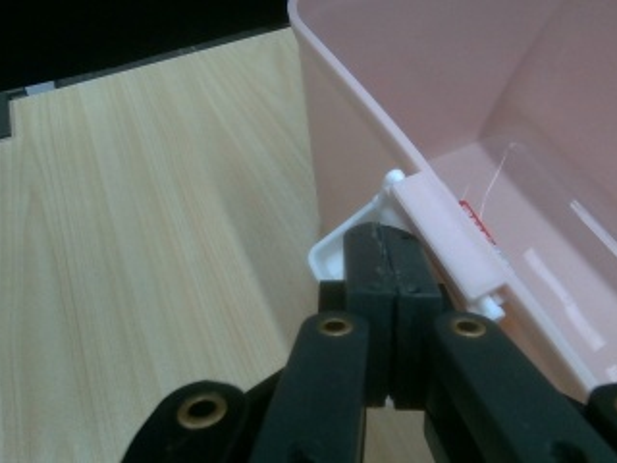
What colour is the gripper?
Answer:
Black, with brass-coloured rings
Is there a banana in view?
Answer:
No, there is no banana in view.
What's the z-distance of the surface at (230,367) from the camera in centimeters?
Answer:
20.0
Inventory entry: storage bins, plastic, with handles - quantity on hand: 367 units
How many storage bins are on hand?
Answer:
367 units
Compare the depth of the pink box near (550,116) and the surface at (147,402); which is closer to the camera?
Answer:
surface at (147,402)
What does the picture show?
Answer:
A black robot gripper is at the white handle of a pale pink plastic bin on a light wood-grain surface.
